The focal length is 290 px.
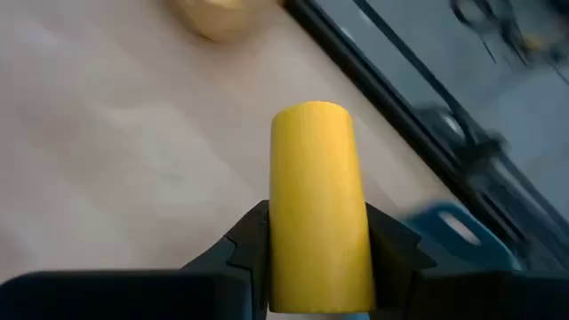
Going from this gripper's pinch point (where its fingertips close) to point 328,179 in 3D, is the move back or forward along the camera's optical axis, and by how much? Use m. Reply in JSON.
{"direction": "back", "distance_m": 0.028}

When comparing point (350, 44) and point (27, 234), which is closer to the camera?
point (27, 234)

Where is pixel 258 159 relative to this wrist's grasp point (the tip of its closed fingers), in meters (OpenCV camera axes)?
(-0.034, -0.020, 0.143)

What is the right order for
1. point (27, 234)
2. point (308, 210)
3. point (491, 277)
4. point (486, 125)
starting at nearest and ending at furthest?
point (491, 277)
point (308, 210)
point (27, 234)
point (486, 125)

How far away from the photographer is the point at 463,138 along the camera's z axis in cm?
31.0

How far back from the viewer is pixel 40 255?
0.627ft

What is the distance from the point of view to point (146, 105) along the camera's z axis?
236 millimetres

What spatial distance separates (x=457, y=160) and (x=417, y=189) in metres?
0.05

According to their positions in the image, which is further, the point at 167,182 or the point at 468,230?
the point at 468,230

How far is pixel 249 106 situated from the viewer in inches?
10.34

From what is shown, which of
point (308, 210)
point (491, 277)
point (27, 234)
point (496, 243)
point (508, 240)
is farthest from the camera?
point (508, 240)

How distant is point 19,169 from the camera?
7.87 inches

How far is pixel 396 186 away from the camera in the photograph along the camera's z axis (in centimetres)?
28.6

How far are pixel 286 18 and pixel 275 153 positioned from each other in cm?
25.5

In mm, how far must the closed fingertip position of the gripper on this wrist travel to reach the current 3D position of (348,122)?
36

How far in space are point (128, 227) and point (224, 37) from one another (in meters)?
0.18

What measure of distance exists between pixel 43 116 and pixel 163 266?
143mm

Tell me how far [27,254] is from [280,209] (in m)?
0.21

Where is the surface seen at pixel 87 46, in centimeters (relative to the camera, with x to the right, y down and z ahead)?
(-16.2, -9.4, 23.5)

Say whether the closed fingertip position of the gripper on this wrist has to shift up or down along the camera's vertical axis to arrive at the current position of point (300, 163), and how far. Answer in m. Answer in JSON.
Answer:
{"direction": "up", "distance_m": 0.018}

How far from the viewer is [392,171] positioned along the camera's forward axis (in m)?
0.29

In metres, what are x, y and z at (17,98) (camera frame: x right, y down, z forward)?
(-0.197, -0.046, 0.211)

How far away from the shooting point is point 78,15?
23.9 cm

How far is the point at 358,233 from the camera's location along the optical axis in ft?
0.26

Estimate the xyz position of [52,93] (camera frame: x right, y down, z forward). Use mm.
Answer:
(-177, -51, 218)

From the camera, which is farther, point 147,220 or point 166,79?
point 166,79

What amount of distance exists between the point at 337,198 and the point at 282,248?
0.066 ft
